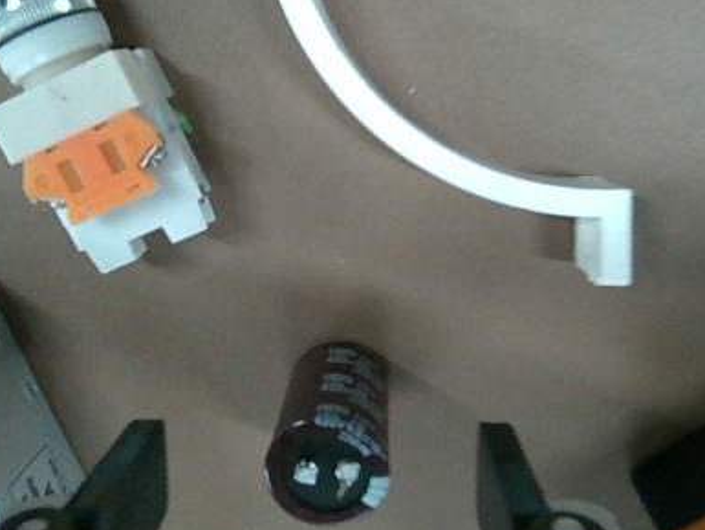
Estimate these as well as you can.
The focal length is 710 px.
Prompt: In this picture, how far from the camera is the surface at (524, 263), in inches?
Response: The depth is 7.8 in.

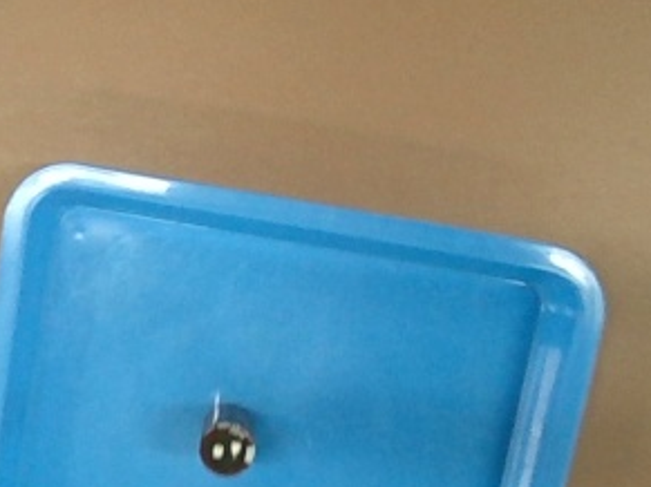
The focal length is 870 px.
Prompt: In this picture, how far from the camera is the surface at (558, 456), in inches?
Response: The depth is 19.7 in.

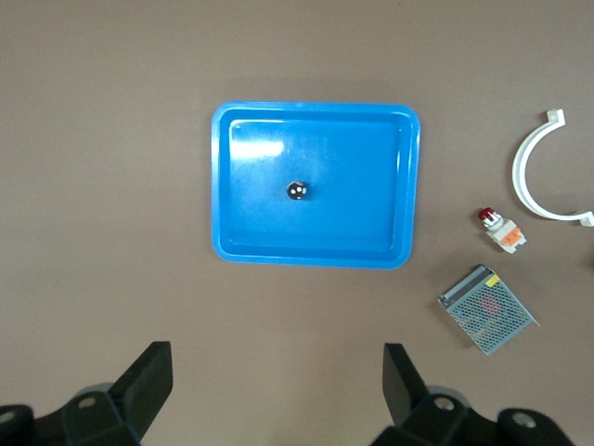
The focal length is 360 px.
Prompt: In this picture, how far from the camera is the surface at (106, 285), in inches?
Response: The depth is 26.1 in.

